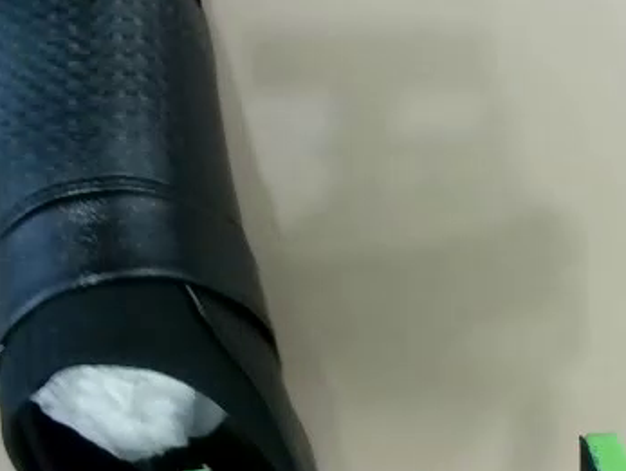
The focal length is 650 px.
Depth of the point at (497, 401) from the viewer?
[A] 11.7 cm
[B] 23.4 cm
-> [B] 23.4 cm
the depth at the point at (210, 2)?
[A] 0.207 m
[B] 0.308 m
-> [A] 0.207 m
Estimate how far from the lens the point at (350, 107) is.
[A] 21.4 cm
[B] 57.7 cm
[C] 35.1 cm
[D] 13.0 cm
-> [A] 21.4 cm
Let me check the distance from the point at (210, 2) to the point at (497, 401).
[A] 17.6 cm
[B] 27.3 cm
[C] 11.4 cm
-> [A] 17.6 cm
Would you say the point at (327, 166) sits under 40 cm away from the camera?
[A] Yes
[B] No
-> [A] Yes
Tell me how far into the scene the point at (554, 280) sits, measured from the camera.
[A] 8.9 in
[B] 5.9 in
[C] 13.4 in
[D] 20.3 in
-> [A] 8.9 in
